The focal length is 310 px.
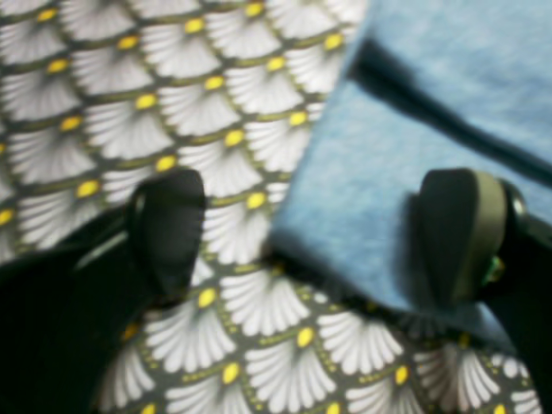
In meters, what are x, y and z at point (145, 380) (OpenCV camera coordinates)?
(-0.044, 0.059, 0.111)

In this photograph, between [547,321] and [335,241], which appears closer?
[547,321]

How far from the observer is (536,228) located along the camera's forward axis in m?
0.065

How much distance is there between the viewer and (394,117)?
13.1 cm

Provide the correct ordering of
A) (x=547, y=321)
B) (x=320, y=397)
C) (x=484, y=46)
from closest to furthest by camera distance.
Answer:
1. (x=547, y=321)
2. (x=320, y=397)
3. (x=484, y=46)

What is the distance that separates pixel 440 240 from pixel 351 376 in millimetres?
61

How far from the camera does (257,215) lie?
12.5 cm

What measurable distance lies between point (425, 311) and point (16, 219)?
0.155 m

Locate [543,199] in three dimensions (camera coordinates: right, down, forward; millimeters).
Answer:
(116, -3, 122)

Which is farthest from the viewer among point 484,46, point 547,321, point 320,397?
point 484,46

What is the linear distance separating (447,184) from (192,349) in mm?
100

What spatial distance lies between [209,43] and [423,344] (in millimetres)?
155

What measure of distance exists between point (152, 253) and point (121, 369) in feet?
0.204

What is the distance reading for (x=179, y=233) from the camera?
0.290 feet

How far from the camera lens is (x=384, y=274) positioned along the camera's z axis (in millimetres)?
112

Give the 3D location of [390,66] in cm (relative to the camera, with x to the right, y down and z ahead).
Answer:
(4.8, -5.9, 12.6)

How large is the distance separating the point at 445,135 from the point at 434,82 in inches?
0.91

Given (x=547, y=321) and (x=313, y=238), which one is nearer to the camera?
(x=547, y=321)

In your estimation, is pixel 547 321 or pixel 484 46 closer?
pixel 547 321

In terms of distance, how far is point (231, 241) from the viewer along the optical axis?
0.123 metres

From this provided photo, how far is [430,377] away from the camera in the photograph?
10.8 cm

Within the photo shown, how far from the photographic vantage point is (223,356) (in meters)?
0.112

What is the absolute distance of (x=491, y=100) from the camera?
0.128 metres
